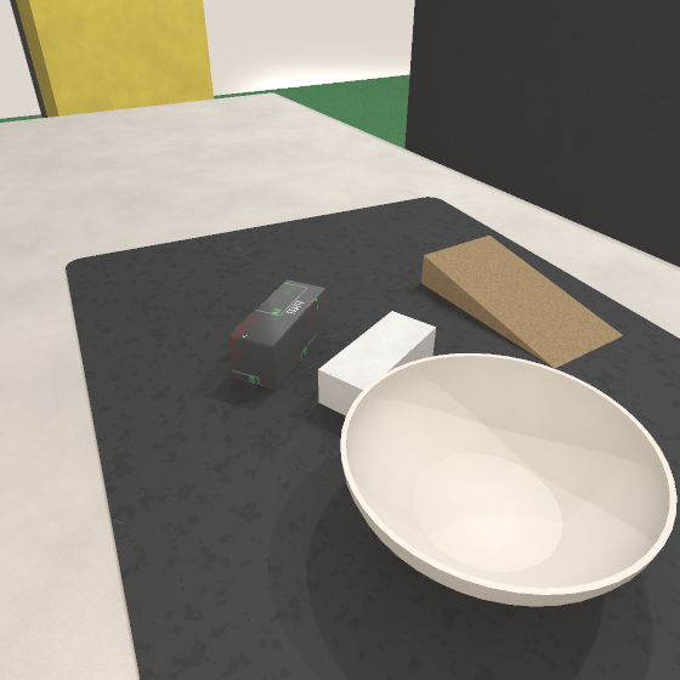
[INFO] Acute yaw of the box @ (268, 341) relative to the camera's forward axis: 23 deg
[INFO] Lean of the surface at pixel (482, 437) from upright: 55 deg
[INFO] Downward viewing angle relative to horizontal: 34 deg
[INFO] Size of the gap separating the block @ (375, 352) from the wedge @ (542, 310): 0.048 metres
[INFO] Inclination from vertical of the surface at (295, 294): 90 deg
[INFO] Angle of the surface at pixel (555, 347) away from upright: 80 deg
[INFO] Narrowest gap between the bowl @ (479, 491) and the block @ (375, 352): 0.014 metres
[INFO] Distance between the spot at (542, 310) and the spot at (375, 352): 0.118 metres
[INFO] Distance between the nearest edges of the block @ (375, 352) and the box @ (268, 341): 0.022 metres
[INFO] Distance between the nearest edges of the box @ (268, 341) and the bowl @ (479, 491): 0.058 metres
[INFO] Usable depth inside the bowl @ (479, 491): 0.032 metres
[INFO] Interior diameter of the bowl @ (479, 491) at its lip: 0.108 metres
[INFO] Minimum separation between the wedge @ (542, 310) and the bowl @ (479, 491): 0.059 metres
